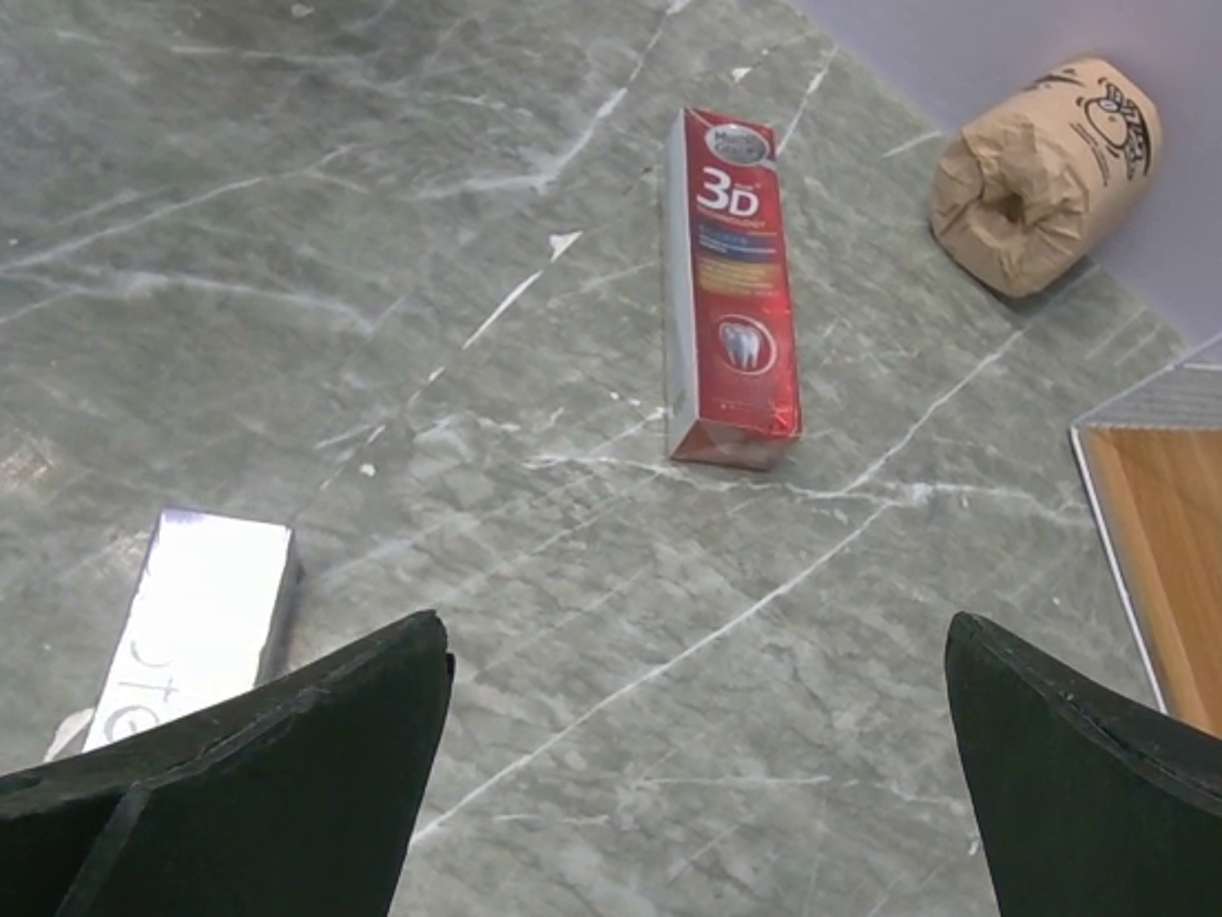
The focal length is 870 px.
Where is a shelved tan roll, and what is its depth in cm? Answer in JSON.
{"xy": [1046, 171], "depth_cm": 48.2}
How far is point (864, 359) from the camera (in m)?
0.504
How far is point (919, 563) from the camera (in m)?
0.467
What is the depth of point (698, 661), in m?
0.398
